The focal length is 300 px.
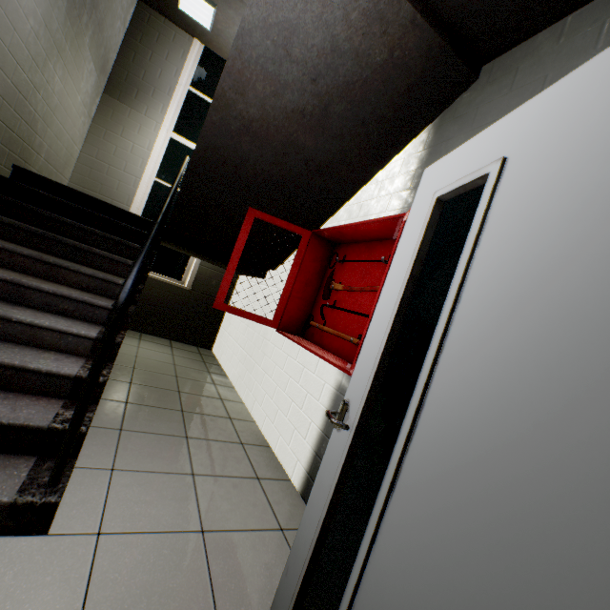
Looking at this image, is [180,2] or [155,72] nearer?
[180,2]

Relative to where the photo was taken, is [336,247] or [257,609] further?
[336,247]

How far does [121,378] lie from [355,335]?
258 cm

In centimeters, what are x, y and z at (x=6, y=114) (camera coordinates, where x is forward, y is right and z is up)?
(272, -267, 170)

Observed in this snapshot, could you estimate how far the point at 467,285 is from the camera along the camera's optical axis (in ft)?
2.70

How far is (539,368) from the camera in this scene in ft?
1.85

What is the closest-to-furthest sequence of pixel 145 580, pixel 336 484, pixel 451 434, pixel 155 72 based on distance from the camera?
1. pixel 451 434
2. pixel 336 484
3. pixel 145 580
4. pixel 155 72

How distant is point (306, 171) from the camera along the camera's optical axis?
2883mm

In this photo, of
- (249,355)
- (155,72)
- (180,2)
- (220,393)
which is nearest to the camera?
(220,393)

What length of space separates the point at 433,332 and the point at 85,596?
1648 mm

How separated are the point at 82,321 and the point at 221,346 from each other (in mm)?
3346

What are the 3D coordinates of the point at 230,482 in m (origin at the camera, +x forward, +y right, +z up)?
(2.18, -0.54, -1.27)

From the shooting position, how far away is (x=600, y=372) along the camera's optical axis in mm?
474

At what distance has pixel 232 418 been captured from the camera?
3.25 m

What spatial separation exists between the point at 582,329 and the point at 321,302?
2.46 m

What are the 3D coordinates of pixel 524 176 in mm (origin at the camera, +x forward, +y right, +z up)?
(764, 550, 321)

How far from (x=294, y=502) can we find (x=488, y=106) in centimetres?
300

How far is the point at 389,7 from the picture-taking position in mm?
1827

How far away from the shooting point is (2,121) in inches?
106

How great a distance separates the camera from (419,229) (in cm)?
119

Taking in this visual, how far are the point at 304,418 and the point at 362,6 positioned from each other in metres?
2.89

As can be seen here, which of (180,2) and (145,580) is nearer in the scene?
(145,580)

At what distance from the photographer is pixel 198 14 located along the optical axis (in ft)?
15.3
